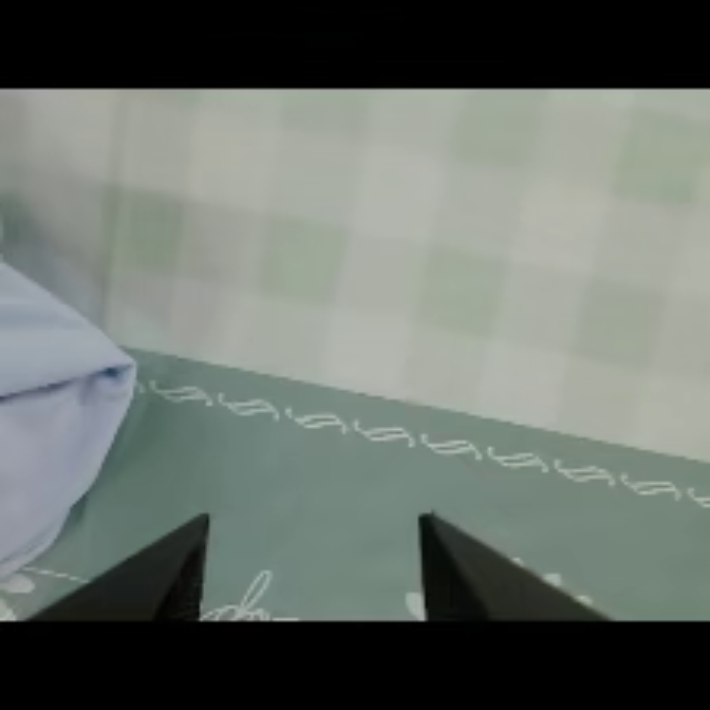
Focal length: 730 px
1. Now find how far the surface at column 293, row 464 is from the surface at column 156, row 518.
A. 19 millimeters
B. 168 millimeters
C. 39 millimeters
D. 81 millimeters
D.
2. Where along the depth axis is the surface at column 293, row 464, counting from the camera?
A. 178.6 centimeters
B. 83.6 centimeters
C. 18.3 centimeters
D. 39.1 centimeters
D.
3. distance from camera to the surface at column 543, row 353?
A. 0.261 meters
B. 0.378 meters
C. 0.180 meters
B.
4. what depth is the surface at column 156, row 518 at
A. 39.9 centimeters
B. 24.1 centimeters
A.
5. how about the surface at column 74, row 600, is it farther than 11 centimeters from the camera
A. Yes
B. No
A.
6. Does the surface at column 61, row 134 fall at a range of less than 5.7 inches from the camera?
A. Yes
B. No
B.
